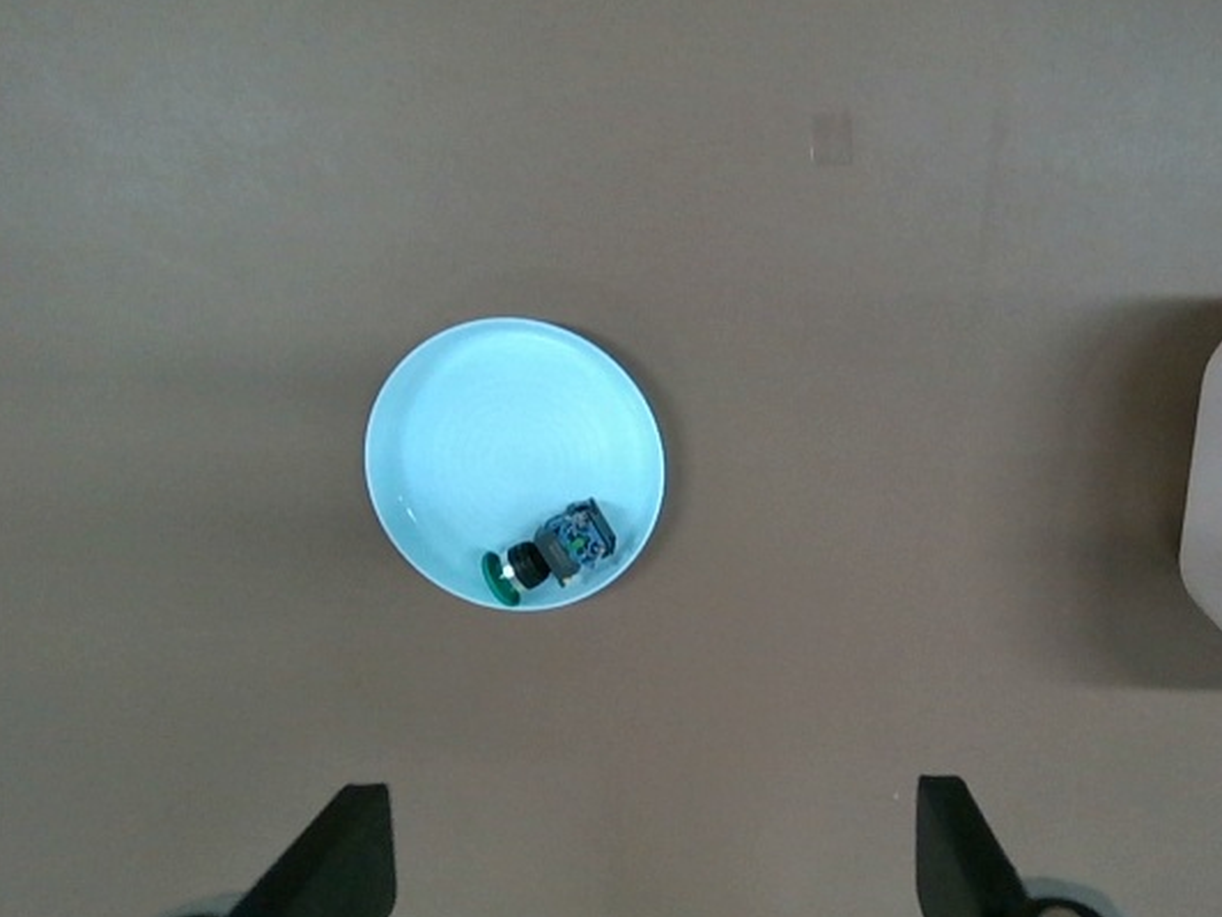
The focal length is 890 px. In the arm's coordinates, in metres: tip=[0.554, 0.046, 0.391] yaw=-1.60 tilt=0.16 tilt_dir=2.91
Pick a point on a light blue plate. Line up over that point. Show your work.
Light blue plate: at (508, 421)
Where the gripper would land: (720, 403)
Offset right in the picture ≈ -0.131 m
Offset up in the picture ≈ -0.009 m
Picture right, in the arm's axes = (cos(yaw), sin(yaw)) = (cos(-1.60), sin(-1.60)) = (-0.029, -1.000)
Picture up, in the arm's axes = (-sin(yaw), cos(yaw)) = (1.000, -0.029)
Move = offset right × picture right + offset up × picture up = -0.131 × (-0.029, -1.000) + (-0.009) × (1.000, -0.029) = (-0.005, 0.131) m
Target = tip + move = (0.554, 0.046) + (-0.005, 0.131) = (0.549, 0.177) m
Length of the move = √((-0.005)² + 0.131²) = 0.131 m
Lined up before the move (within 0.02 m)? 0.131 ≥ 0.02, so no
